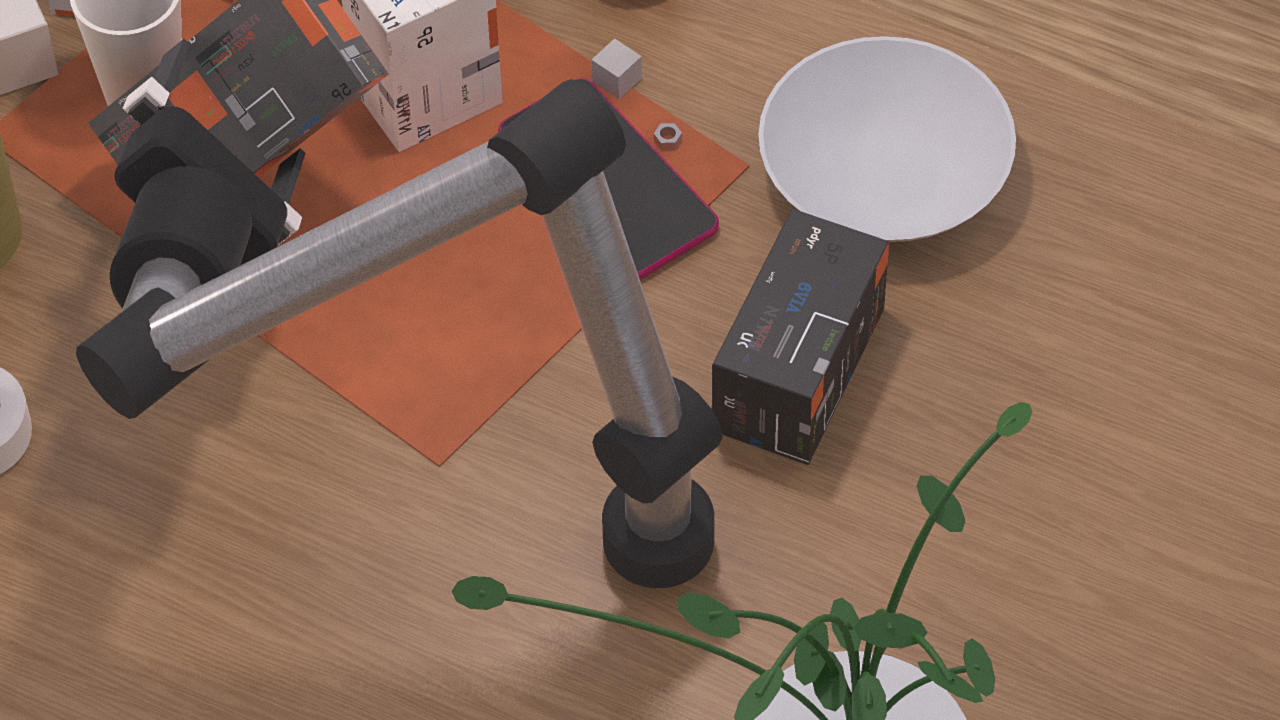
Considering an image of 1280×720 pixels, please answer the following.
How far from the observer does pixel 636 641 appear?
227.5cm

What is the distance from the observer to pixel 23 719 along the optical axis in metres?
2.249

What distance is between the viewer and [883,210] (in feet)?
8.043

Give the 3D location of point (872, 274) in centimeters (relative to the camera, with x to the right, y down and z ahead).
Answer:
(14.4, -5.3, 233.6)

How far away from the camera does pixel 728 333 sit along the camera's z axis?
7.584ft

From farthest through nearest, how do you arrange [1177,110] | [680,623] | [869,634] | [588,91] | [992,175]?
[1177,110] > [992,175] > [680,623] > [588,91] > [869,634]

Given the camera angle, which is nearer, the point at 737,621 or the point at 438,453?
the point at 737,621

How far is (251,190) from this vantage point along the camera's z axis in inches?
89.93

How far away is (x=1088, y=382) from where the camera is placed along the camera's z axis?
2.379 metres

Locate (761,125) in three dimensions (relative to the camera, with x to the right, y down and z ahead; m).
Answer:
(0.079, -0.152, 2.446)

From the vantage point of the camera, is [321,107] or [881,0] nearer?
[321,107]

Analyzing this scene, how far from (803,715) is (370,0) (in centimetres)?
57.8

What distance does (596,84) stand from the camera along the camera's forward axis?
2.516 metres

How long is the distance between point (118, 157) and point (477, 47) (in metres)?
0.243

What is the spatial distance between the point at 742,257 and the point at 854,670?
1.650ft

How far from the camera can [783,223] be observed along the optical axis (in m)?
2.452

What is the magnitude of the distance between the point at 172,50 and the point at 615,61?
31.1cm
